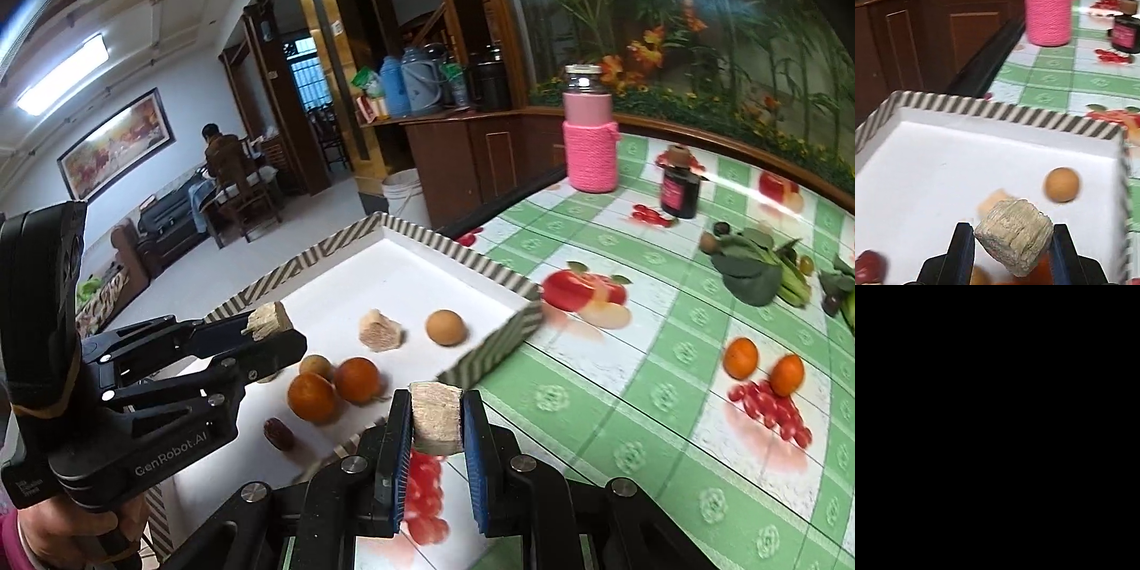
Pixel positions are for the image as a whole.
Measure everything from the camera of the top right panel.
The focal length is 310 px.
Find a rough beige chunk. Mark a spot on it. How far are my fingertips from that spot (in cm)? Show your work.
Where the fingertips would meet: at (1009, 241), depth ≈ 13.1 cm
Rough beige chunk: at (1014, 237), depth ≈ 10.4 cm
Ahead = object depth − fingertip depth = 10.4 − 13.1 = -2.7 cm
Right of the fingertips ≈ 0.2 cm
Down from the fingertips ≈ -0.8 cm
Total distance = √(ahead² + right² + down²) = √((-2.7)² + 0.2² + (-0.8)²) = 2.8 cm
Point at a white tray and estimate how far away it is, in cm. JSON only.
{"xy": [934, 164], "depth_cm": 26.5}
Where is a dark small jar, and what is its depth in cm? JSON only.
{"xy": [1127, 34], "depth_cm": 45.5}
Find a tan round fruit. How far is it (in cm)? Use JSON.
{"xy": [1061, 185], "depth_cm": 22.4}
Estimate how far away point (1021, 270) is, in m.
0.11
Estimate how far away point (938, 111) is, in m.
0.29
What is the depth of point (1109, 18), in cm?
56.6
